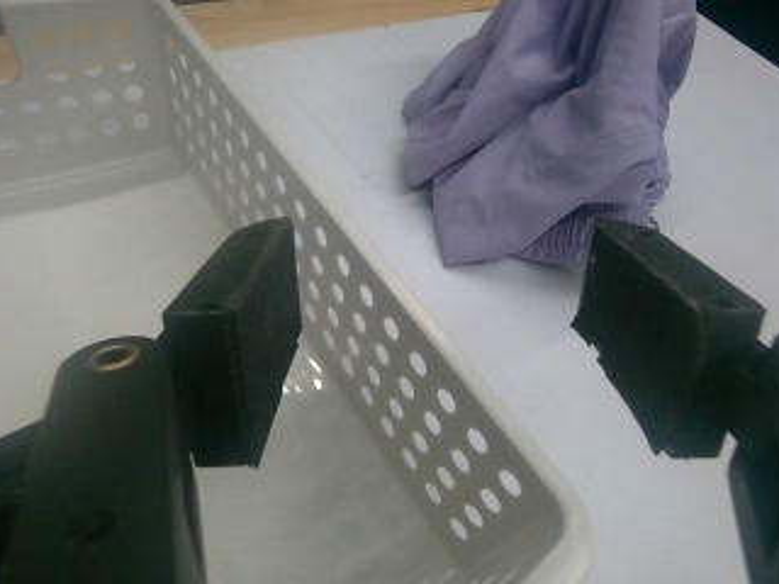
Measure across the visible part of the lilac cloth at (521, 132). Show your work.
Real size ≈ 14.5 cm
Opposite edges: (410, 132), (663, 132)
Apparent size = 663 - 410 = 253 px
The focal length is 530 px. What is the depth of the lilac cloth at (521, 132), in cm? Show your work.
Distance from the camera = focal length · real size / apparent size = 530 · 14.5 / 253 = 30.4 cm
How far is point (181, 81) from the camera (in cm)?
24.7
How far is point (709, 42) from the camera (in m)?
0.566
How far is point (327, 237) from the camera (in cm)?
18.6
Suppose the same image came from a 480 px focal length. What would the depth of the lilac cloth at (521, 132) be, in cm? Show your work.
Distance from the camera = focal length · real size / apparent size = 480 · 14.5 / 253 = 27.5 cm
